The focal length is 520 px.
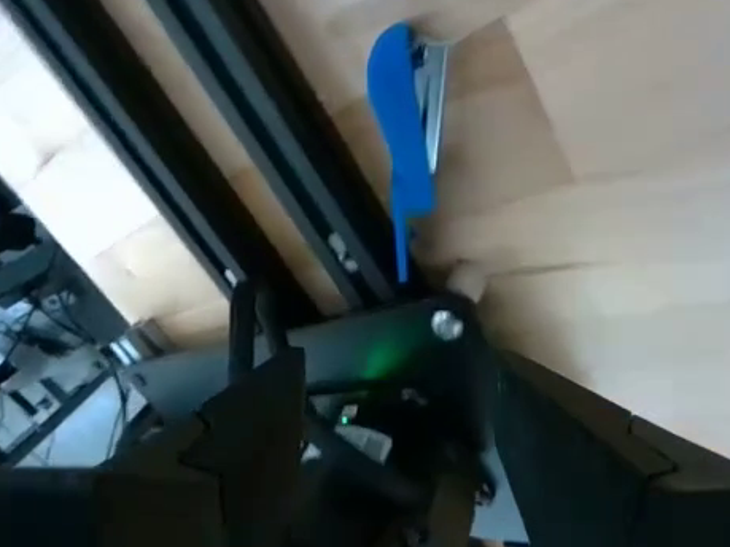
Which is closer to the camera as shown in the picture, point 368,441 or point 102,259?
point 368,441

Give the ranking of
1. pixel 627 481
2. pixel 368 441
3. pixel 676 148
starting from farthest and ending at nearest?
pixel 368 441 → pixel 676 148 → pixel 627 481

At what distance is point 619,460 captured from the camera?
0.063m

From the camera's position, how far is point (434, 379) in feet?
0.574

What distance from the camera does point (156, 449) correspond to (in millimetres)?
62

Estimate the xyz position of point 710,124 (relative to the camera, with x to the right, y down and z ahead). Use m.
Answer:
(0.080, -0.035, 0.122)

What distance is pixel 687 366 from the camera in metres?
0.162

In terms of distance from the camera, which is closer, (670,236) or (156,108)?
(670,236)

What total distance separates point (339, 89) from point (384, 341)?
8.2 cm

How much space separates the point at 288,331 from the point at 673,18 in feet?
0.489

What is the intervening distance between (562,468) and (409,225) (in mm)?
106

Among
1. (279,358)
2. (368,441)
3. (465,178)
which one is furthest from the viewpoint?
(368,441)

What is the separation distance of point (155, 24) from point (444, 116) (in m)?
0.099

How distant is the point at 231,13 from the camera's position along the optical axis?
0.143 m

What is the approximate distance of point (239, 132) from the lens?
15.7 centimetres

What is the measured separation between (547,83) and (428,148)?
0.033 meters

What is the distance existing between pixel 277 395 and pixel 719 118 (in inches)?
4.61

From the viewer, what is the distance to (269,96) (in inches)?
5.82

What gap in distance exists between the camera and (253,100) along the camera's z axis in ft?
0.493

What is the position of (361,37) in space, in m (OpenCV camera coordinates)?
(-0.001, -0.064, 0.140)

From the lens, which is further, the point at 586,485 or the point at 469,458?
the point at 469,458

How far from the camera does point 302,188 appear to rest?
0.166m

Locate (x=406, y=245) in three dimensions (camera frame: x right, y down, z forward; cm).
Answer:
(1.3, -0.9, 16.6)
